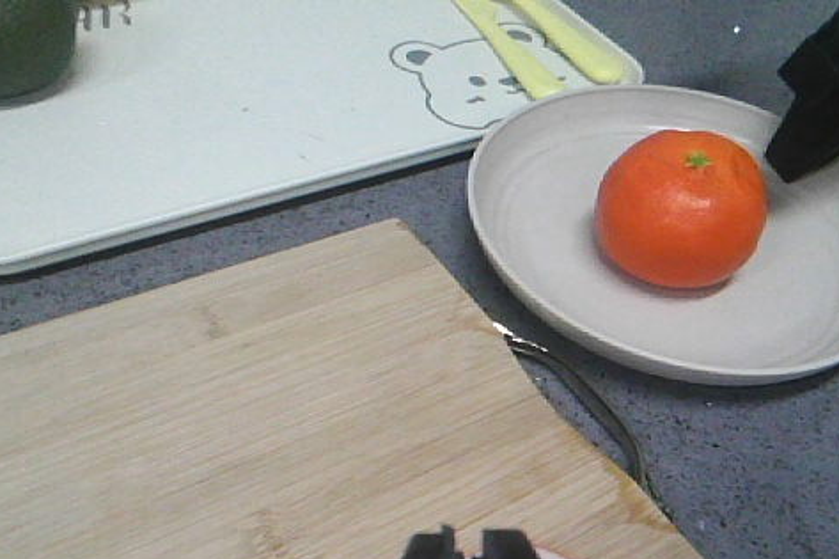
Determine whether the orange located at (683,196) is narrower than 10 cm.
yes
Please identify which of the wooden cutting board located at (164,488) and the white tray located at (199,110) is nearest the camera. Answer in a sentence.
Pretty sure it's the wooden cutting board.
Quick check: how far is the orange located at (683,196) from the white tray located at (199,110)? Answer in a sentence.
The distance is about 24.5 cm.
